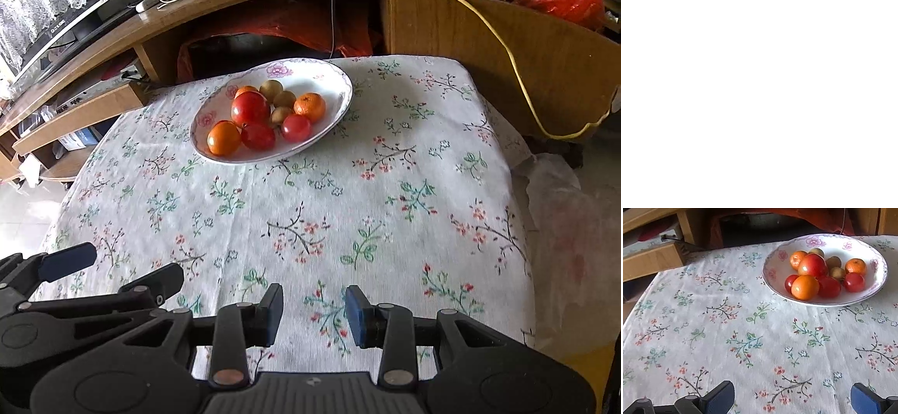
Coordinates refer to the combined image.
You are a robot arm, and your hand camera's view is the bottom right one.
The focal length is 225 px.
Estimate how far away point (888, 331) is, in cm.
26.2
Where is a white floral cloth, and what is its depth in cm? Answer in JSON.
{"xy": [765, 342], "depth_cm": 27.0}
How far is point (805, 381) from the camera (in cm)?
23.5
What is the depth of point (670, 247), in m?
0.363
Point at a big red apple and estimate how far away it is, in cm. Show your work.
Pixel: (812, 266)
Endpoints: (799, 263), (827, 267)
Apparent size = sqrt((827 - 799)^2 + (267 - 263)^2) = 28 px
True size: about 3.9 cm
Depth = focal length * true size / apparent size = 225 * 3.9 / 28 = 31.3 cm
